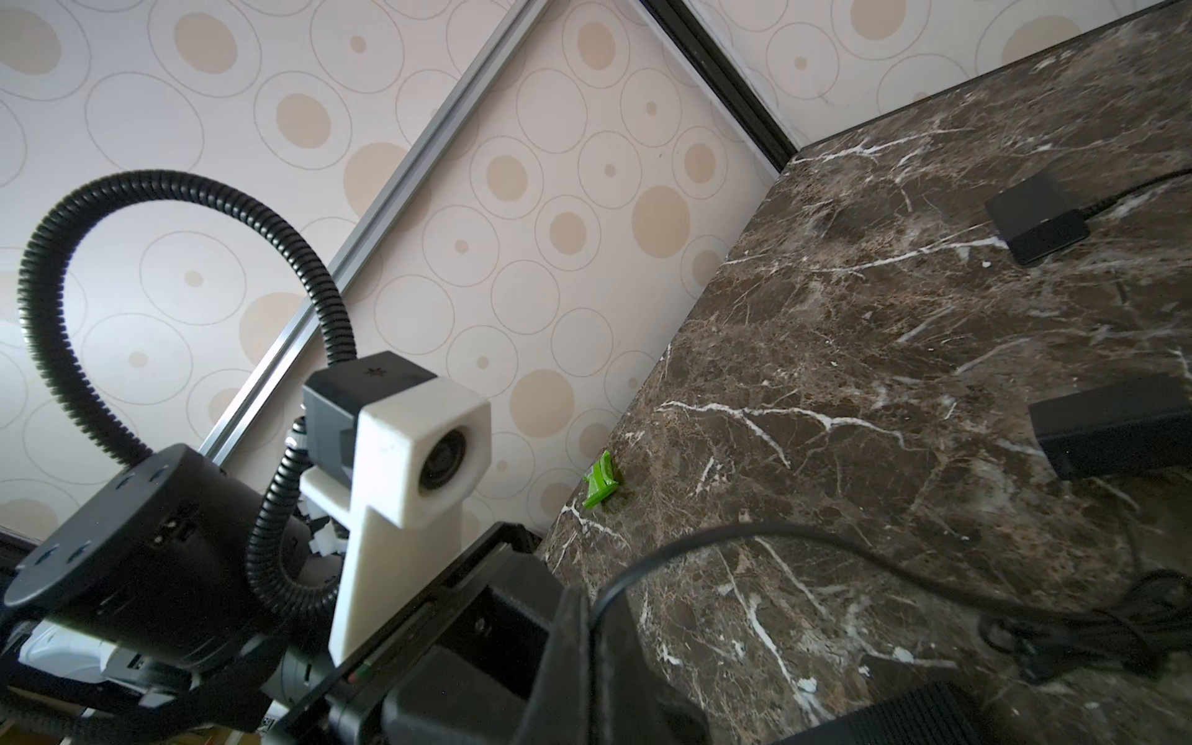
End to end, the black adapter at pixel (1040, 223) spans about 5 cm.
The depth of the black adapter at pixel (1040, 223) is 27 cm.
